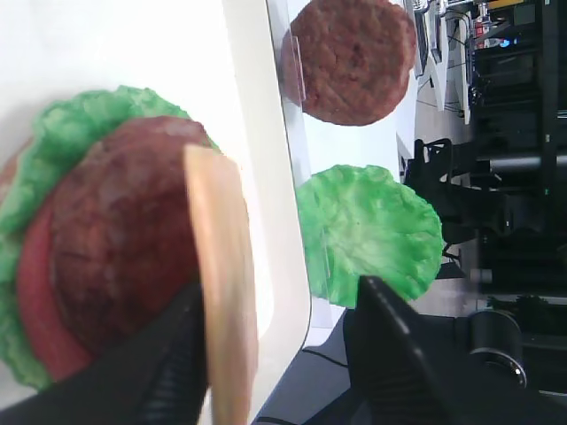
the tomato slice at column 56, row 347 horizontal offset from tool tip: left by 0.060 m
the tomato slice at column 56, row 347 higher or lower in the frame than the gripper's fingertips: lower
